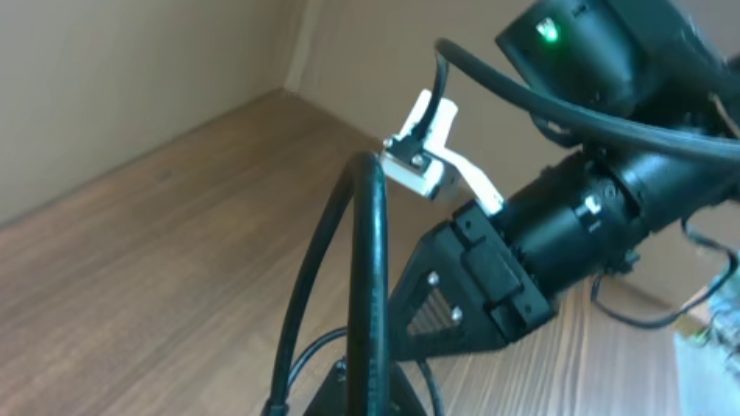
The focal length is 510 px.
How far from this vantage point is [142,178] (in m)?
0.660

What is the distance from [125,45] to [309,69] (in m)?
0.392

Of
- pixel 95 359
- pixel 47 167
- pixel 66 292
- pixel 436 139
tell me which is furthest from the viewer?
pixel 47 167

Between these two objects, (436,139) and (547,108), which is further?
(436,139)

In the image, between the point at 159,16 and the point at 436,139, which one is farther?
the point at 159,16

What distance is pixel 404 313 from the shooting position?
27.4cm

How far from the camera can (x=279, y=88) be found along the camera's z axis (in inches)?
37.13

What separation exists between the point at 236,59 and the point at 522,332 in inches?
26.52

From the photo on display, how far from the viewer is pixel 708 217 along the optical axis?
741 mm

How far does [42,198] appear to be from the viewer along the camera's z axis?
1.888 feet

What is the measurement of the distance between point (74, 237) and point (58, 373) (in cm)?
16.7

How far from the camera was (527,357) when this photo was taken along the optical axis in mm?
644

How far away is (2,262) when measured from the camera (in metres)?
0.508

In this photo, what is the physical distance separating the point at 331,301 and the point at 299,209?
0.531ft

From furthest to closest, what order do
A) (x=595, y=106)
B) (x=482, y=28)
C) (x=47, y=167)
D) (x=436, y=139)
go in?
(x=482, y=28) → (x=47, y=167) → (x=436, y=139) → (x=595, y=106)

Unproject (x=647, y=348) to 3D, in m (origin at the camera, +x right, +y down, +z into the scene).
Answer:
(0.405, 0.205, 0.733)

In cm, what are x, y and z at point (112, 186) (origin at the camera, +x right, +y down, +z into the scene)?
(-32.3, -2.7, 63.3)

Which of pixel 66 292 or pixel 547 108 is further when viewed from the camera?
pixel 66 292

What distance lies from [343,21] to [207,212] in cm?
40.8

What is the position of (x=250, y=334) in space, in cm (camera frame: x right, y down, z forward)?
(-12.9, 13.5, 54.1)

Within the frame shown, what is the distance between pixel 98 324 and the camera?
494mm

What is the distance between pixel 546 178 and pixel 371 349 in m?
0.203

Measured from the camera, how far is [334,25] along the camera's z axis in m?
0.858
